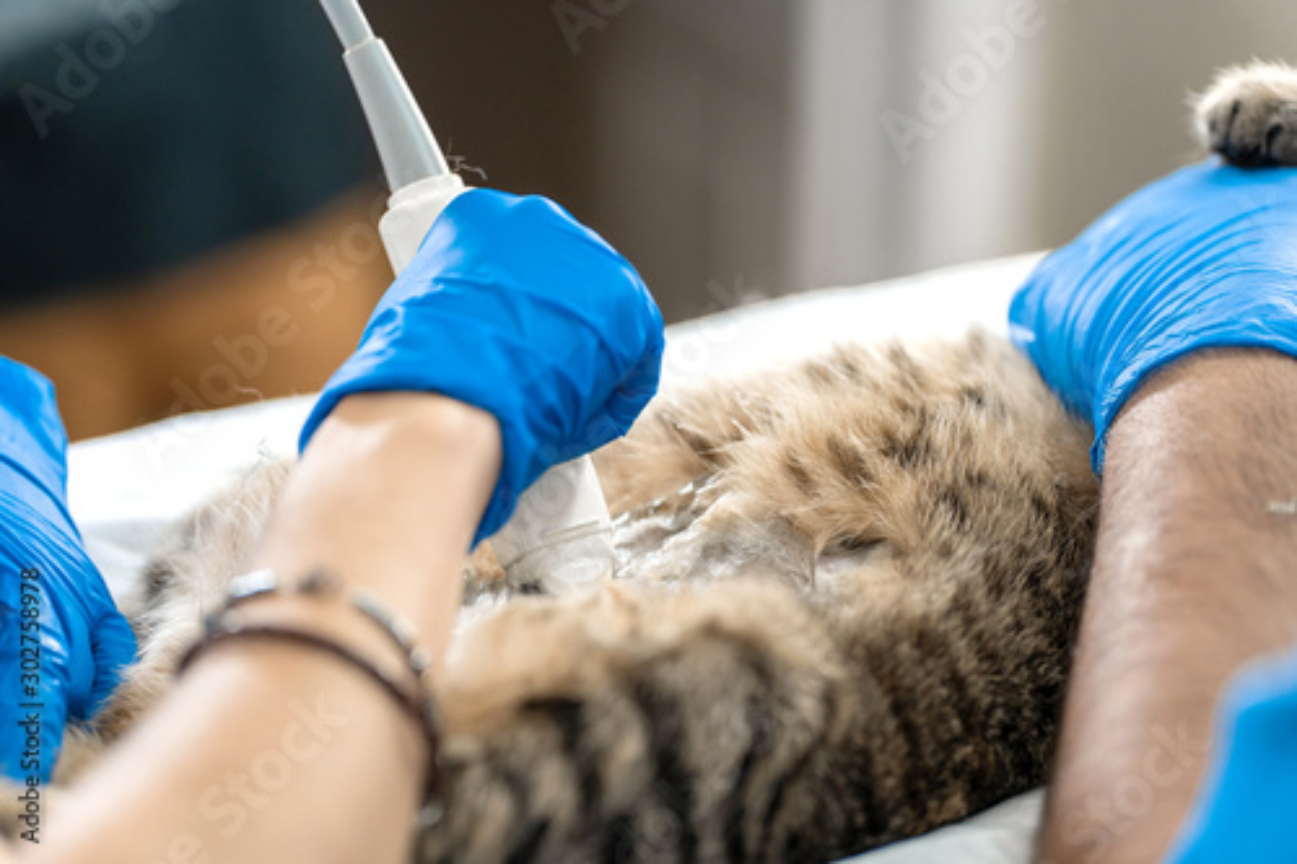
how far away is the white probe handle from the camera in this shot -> It's about 22.8 inches away.
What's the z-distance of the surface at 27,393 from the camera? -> Maybe 27.7 inches.
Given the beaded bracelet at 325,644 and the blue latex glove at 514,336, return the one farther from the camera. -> the blue latex glove
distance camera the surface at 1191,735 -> Maybe 17.0 inches.
